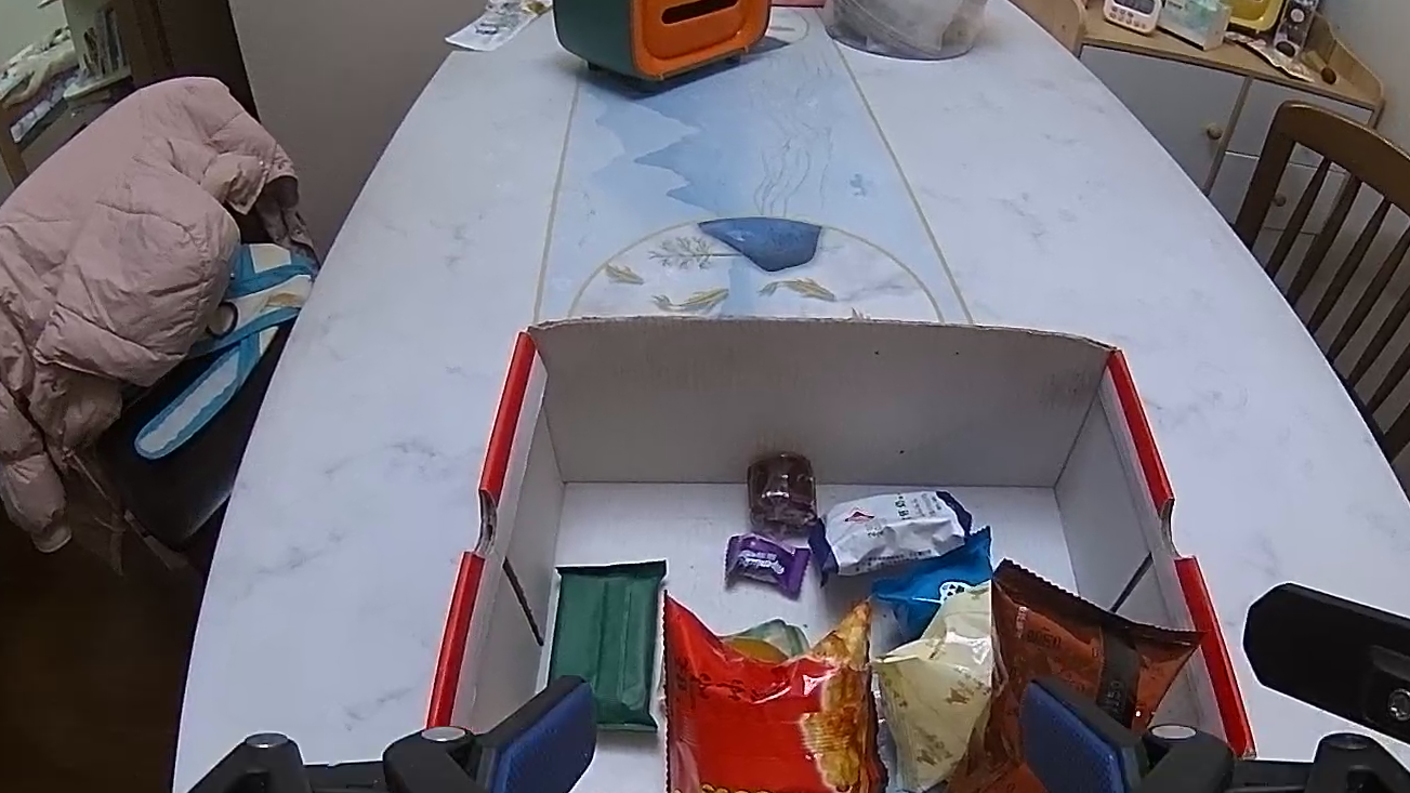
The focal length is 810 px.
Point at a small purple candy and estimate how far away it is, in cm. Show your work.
Pixel: (754, 557)
Edges: (726, 555), (804, 572)
Span in pixels = √((804 − 726)² + (572 − 555)²) = 80 px
Actual span ≈ 3.9 cm
Depth = focal length × actual span ÷ span in pixels = 810 × 3.9 ÷ 80 = 39.5 cm
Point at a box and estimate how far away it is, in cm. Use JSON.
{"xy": [629, 431], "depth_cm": 39.9}
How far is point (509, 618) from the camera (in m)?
0.314
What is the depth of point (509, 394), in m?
0.322
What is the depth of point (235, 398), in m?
0.836
